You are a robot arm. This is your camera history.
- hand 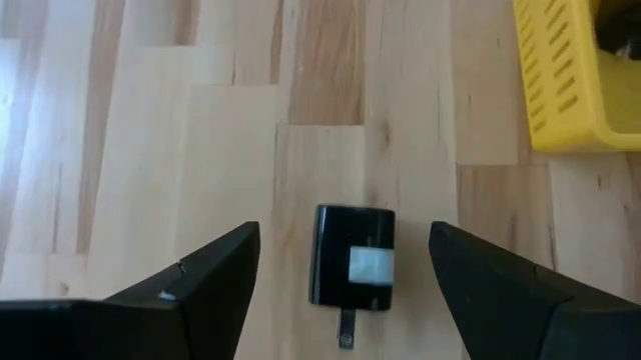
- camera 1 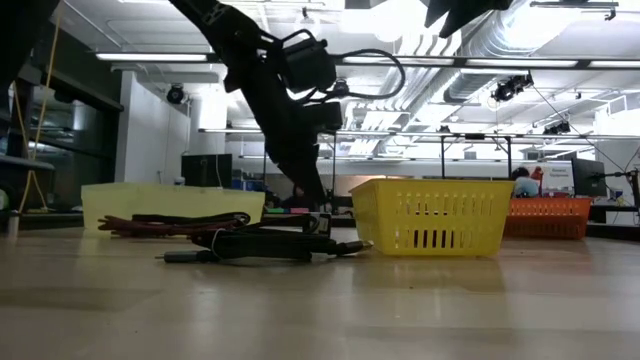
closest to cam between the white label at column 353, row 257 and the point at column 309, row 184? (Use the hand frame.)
the white label at column 353, row 257
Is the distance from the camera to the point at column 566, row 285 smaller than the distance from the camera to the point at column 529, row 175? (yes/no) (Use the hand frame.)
yes
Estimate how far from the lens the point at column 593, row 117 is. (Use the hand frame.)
approx. 0.101 meters
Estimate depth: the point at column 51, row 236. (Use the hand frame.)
approx. 0.164 meters
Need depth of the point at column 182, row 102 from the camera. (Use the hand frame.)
approx. 0.172 meters
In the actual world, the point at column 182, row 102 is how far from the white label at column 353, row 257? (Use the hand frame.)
approx. 0.121 meters
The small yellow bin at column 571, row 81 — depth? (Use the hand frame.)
approx. 0.113 meters
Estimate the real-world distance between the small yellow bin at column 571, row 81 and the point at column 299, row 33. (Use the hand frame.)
approx. 0.127 meters
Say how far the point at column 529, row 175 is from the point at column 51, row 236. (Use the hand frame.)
approx. 0.241 meters
